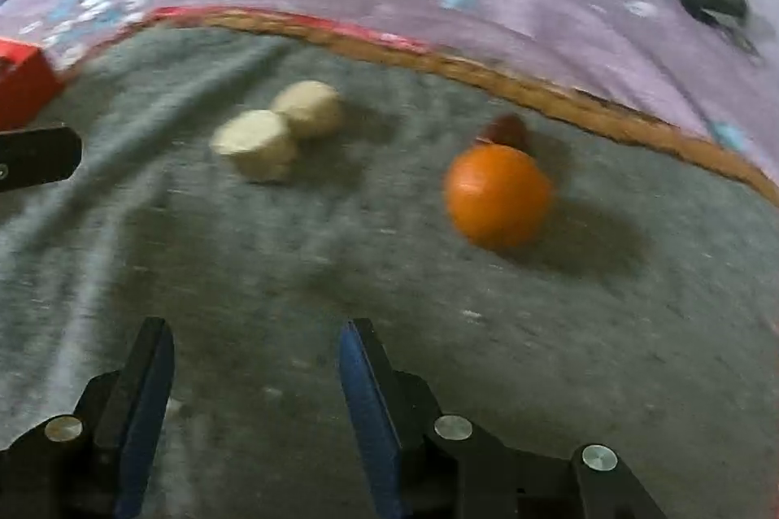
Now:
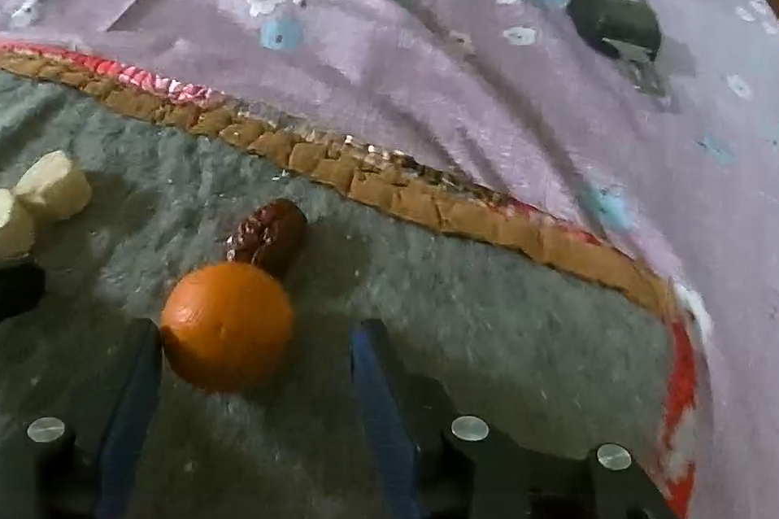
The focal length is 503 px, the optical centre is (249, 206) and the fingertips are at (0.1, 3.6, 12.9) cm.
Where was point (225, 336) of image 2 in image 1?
[505, 202]
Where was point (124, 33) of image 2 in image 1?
out of view
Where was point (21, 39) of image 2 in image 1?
[221, 4]
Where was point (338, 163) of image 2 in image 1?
[537, 92]
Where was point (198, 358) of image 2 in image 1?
[485, 220]
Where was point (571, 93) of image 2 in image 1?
[686, 53]
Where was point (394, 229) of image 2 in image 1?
[587, 139]
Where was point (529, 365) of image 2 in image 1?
[691, 235]
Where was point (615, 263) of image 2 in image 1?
[741, 165]
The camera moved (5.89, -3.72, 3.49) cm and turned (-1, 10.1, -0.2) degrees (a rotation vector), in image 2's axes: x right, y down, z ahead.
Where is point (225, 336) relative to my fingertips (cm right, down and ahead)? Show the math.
Match in image 1: (505, 202)
Lens distortion: too large to triangulate
Depth ≈ 11.3 cm
Right of the camera = (x − centre x) × depth / focal length = (225 − 249) × 11.3 / 503 = -0.5 cm
Down from the camera = (y − centre y) × depth / focal length = (336 − 206) × 11.3 / 503 = 2.9 cm
Offset = (right, down, depth) − fingertips = (-0.5, 2.9, 11.3) − (0.1, 3.6, 12.9) = (-0.6, -0.7, -1.6) cm
Between the fingers? maybe
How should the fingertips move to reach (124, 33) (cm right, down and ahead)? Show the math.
Match in image 1: out of view, so can't triangulate
Depth ≈ 23.7 cm
Right of the camera ≈ -6.3 cm
Down from the camera ≈ -8.7 cm
Offset = (right, down, depth) − fingertips = (-6.3, -8.7, 23.7) − (0.1, 3.6, 12.9) = (-6.4, -12.3, 10.8) cm
Between the fingers? no
